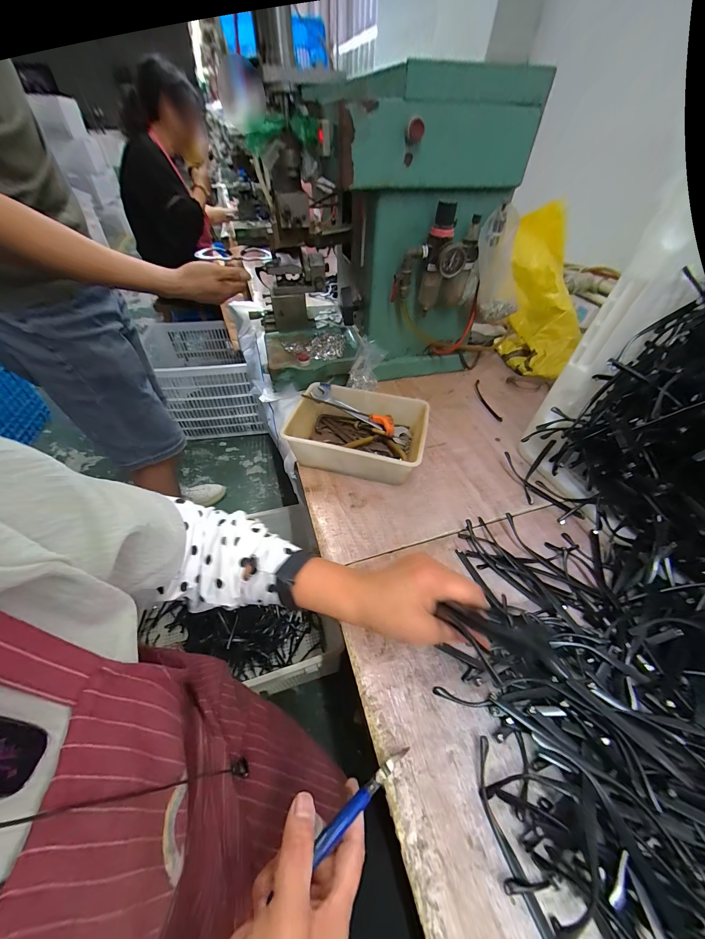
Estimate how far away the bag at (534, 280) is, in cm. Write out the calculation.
Opposite edges: (561, 201), (528, 375)
True size ≈ 37.4 cm
Apparent size = √((561 − 528)² + (375 − 201)²) = 177 px
Focal length ≈ 320 px
Depth = focal length × true size ÷ apparent size = 320 × 37.4 ÷ 177 = 67.6 cm
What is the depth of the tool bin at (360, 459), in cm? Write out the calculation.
Opposite edges: (286, 422), (424, 447)
True size ≈ 22.7 cm
Apparent size = √((424 − 286)² + (447 − 422)²) = 140 px
Depth = focal length × true size ÷ apparent size = 320 × 22.7 ÷ 140 = 51.9 cm
